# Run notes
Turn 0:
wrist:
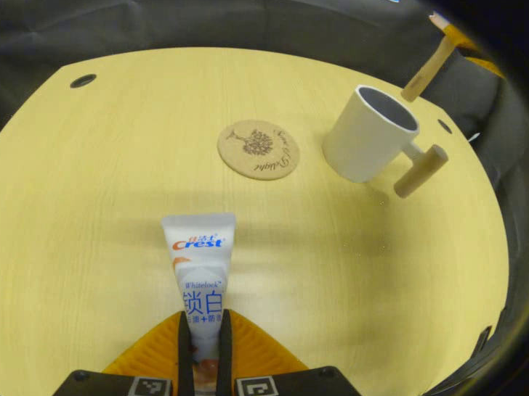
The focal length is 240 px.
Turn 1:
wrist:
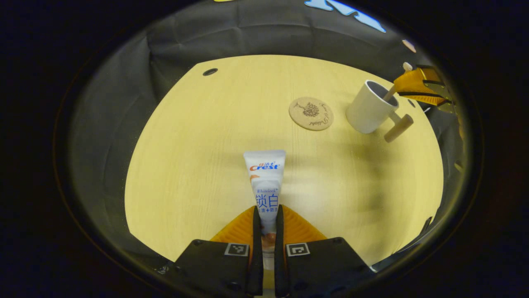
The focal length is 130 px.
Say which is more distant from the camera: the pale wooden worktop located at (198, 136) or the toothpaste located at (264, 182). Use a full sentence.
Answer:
Of the pale wooden worktop located at (198, 136) and the toothpaste located at (264, 182), the more distant from the viewpoint is the pale wooden worktop.
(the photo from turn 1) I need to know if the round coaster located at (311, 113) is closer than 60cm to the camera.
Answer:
yes
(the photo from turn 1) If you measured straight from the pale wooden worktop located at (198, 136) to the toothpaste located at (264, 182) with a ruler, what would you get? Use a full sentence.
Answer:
The vector from the pale wooden worktop located at (198, 136) to the toothpaste located at (264, 182) has a length of 17.0cm.
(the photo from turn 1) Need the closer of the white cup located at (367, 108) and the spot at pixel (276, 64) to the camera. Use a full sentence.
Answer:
Comparing how far the white cup located at (367, 108) and the spot at pixel (276, 64) are from the camera, the nearer is the white cup located at (367, 108).
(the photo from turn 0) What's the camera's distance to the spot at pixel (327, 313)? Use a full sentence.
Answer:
Measured from the camera, the spot at pixel (327, 313) is 17.2cm away.
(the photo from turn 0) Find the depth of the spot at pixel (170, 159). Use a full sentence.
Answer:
The camera is separated from the spot at pixel (170, 159) by 21.5cm.
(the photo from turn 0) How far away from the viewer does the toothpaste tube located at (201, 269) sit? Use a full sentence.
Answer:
The depth of the toothpaste tube located at (201, 269) is 11.3cm.
